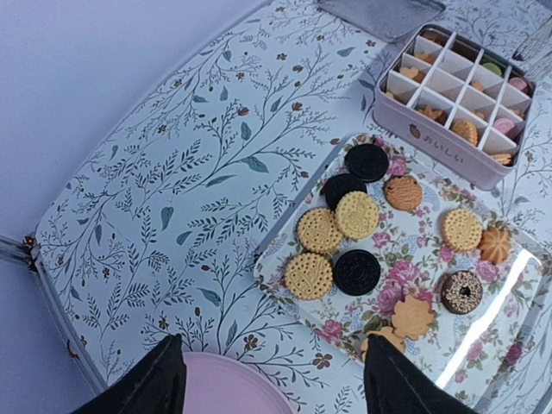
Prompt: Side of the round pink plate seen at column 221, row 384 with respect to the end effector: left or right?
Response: left

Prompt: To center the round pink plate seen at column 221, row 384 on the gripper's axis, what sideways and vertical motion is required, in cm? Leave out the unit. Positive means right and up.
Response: (-5.5, -19.5)

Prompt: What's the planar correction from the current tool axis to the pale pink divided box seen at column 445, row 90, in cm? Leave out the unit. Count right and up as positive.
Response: (21.2, 8.3)

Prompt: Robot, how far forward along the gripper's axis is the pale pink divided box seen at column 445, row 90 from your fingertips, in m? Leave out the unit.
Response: 0.272

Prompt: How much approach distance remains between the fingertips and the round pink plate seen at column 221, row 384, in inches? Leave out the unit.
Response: 3.7

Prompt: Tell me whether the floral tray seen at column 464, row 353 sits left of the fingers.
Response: no

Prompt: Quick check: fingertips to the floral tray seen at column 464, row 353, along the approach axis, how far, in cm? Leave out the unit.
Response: 7.9

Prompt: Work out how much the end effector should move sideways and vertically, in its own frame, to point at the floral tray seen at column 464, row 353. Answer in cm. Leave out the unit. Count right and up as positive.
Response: (19.3, -14.8)

